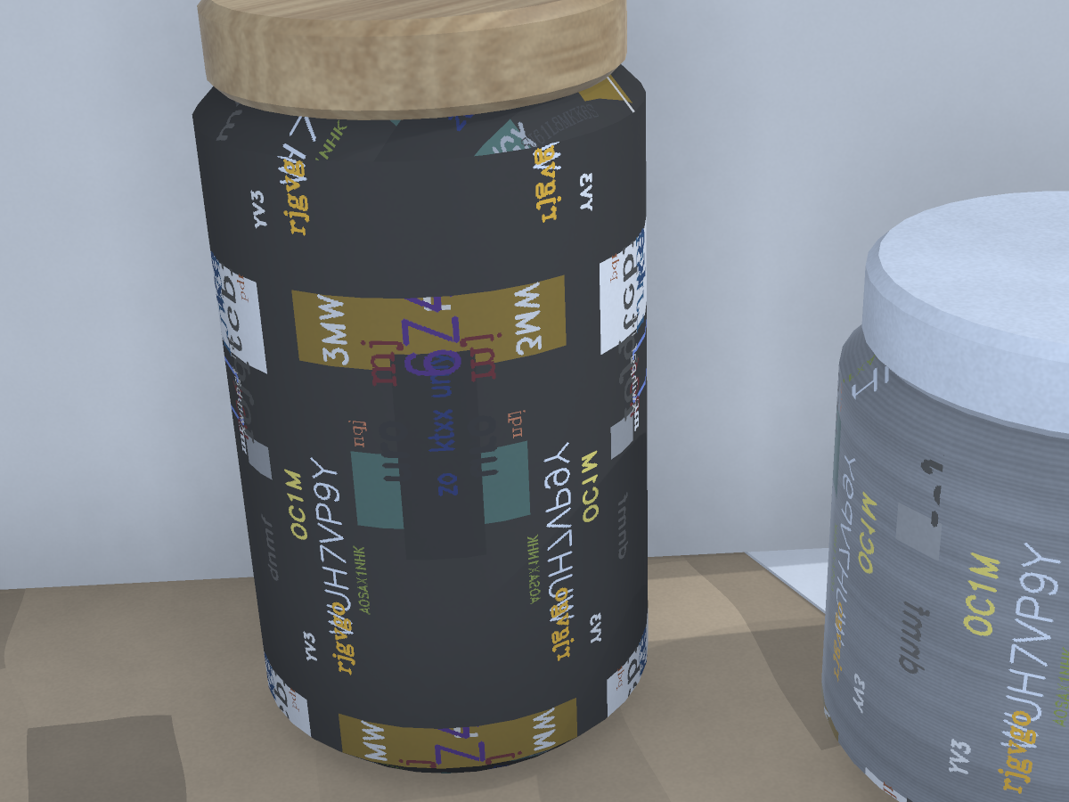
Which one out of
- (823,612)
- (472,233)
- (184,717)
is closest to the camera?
(472,233)

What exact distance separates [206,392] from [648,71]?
11.6cm

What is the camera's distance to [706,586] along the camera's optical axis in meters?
0.338

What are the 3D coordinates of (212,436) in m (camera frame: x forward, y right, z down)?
(0.332, -0.071, 0.008)

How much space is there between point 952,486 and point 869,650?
0.041 m

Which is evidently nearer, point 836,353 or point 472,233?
point 472,233

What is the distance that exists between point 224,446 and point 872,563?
0.491ft

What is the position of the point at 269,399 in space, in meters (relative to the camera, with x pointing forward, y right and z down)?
(0.255, -0.045, 0.000)

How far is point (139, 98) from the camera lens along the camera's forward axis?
0.984 ft

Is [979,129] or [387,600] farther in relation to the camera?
[979,129]

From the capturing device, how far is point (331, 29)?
22.4 centimetres

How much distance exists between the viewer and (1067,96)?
307 millimetres

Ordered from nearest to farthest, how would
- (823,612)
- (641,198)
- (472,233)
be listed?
(472,233) < (641,198) < (823,612)

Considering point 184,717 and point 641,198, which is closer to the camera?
point 641,198

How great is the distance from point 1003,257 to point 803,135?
0.070 meters

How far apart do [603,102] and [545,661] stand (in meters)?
0.099

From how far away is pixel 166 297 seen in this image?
1.043ft

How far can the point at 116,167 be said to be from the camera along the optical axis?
1.003 ft

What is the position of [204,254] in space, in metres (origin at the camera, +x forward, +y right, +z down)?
(0.314, -0.069, -0.030)

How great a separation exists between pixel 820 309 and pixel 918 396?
0.290 feet

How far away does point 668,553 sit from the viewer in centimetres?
34.9

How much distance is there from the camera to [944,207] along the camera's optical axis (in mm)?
274

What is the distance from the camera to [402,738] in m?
0.273
